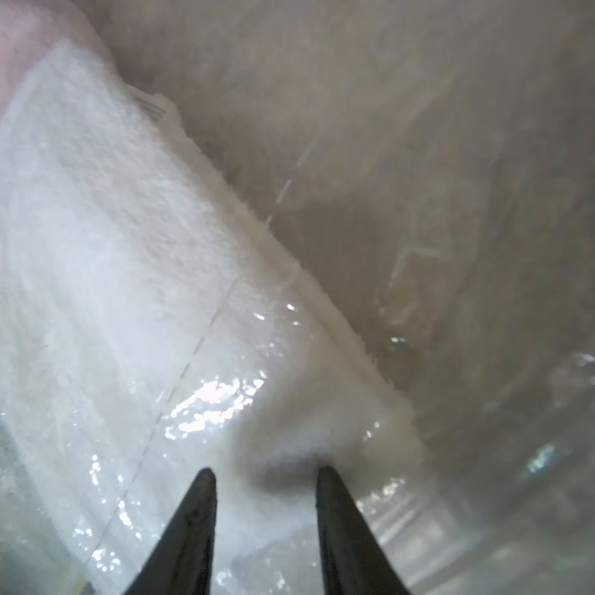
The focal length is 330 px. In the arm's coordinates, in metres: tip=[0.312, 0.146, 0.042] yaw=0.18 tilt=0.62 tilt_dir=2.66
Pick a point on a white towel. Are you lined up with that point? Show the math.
White towel: at (124, 258)
Spot straight below the gripper: (265, 487)
Error right in the picture: about -0.038 m
Error up in the picture: about 0.060 m
Picture right, in the arm's axes = (cos(yaw), sin(yaw)) = (cos(0.18), sin(0.18)) = (0.984, 0.179)
Picture up, in the arm's axes = (-sin(yaw), cos(yaw)) = (-0.179, 0.984)
Move = error right * picture right + error up * picture up = -0.038 * (0.984, 0.179) + 0.060 * (-0.179, 0.984) = (-0.048, 0.052) m
Target = tip + move = (0.312, 0.146) + (-0.048, 0.052) = (0.264, 0.198) m
Distance to move = sqrt((-0.048)^2 + 0.052^2) = 0.071 m
Lined up (within 0.02 m)? 0.071 >= 0.02, so no
